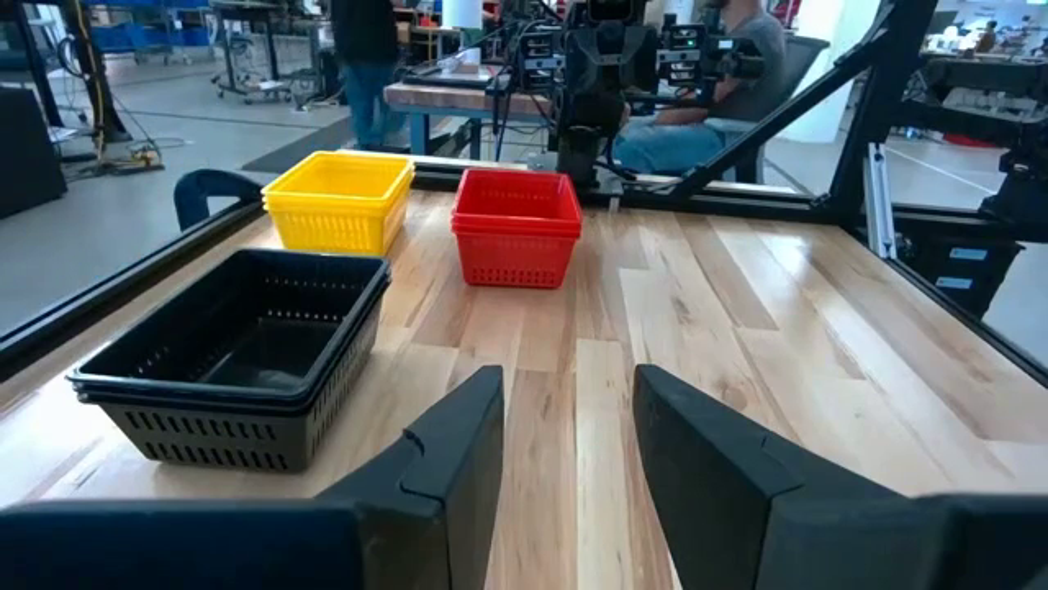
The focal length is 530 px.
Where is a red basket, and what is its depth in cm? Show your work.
Pixel: (529, 240)
Opposite edges: (452, 225), (581, 232)
Size in pixels = √((581 - 452)² + (232 - 225)²) = 129 px
Real size ≈ 10.9 cm
Distance = focal length × real size / size in pixels = 530 × 10.9 / 129 = 44.8 cm
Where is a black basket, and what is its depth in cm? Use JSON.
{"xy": [241, 415], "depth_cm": 24.5}
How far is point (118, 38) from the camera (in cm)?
400.2
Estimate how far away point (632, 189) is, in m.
0.716
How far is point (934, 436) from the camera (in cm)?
34.2
